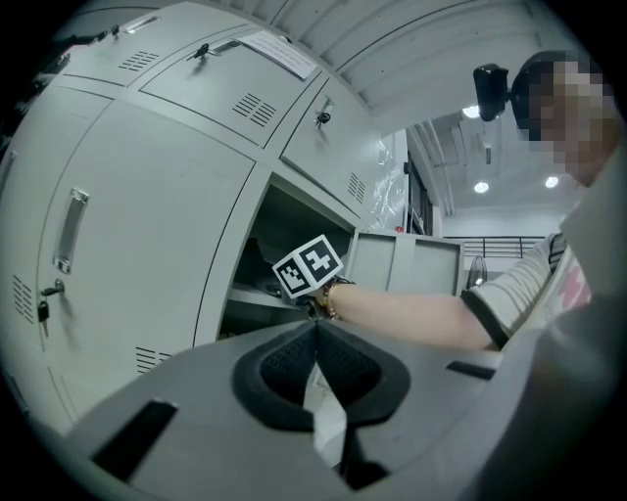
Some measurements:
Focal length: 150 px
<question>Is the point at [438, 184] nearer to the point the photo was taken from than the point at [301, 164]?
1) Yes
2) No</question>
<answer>2) No</answer>
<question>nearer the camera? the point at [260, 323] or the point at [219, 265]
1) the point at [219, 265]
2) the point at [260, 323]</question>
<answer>1) the point at [219, 265]</answer>
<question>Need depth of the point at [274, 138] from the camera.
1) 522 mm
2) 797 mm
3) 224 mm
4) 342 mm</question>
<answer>3) 224 mm</answer>
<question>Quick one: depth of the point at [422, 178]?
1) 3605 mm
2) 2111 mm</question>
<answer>1) 3605 mm</answer>
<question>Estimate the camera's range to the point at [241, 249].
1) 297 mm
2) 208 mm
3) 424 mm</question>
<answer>2) 208 mm</answer>
